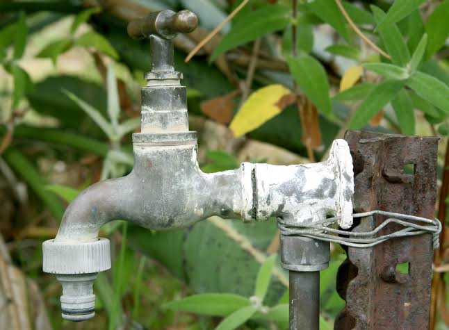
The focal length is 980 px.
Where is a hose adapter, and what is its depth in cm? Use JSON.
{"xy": [76, 273], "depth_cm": 49.7}
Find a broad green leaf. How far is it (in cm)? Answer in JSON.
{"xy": [210, 304], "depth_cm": 59.4}
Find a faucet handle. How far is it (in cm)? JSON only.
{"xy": [163, 24], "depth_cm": 49.0}
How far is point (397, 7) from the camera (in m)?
0.513
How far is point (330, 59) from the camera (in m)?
0.767
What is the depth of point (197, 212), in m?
0.498
